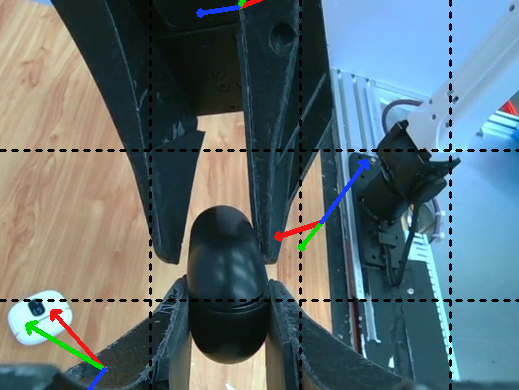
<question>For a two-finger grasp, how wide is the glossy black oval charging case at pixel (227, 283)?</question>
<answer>0.9in</answer>
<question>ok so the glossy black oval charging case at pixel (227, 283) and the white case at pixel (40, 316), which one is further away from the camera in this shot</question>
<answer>The white case</answer>
